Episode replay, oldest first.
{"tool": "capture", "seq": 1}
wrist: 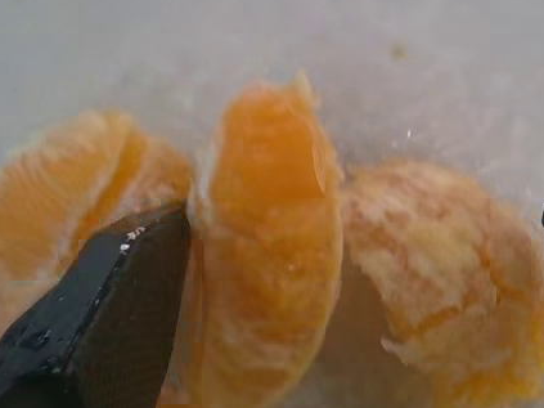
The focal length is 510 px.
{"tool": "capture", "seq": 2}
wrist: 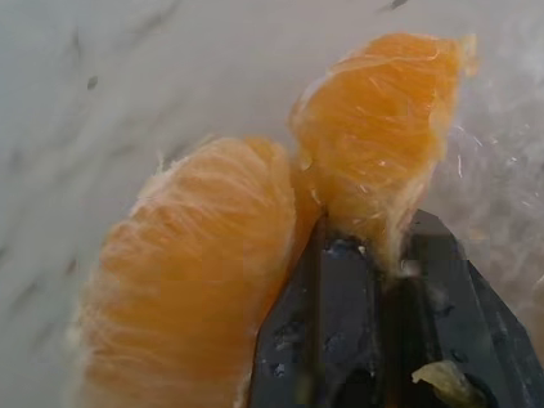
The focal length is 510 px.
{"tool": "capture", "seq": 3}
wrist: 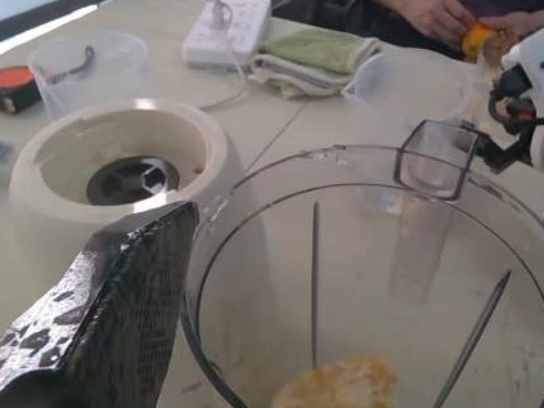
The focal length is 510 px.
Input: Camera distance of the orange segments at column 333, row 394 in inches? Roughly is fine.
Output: Its depth is about 11 in.
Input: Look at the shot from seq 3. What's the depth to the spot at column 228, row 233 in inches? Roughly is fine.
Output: 8 in.
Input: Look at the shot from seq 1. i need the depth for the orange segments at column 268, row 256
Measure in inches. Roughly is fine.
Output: I'd estimate 3 in.
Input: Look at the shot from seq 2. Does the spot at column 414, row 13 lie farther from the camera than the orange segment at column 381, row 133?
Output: Yes
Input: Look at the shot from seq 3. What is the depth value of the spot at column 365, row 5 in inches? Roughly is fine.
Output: I'd estimate 41 in.
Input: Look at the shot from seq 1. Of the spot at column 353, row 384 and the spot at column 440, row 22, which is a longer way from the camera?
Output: The spot at column 440, row 22 is the farther one.
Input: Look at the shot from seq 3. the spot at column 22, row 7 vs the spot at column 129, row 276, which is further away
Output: I'd go with the spot at column 22, row 7.
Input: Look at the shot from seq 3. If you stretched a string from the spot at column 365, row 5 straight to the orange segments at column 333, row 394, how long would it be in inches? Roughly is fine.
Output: About 37 in apart.
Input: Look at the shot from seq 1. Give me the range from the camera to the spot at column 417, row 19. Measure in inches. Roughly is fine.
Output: Close to 5 in.
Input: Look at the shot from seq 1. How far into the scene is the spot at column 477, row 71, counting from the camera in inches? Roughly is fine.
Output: The camera is 5 in from the spot at column 477, row 71.
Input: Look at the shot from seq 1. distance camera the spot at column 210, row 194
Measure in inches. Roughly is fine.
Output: I'd estimate 4 in.
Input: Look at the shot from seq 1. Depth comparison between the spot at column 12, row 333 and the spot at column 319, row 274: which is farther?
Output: Farther: the spot at column 319, row 274
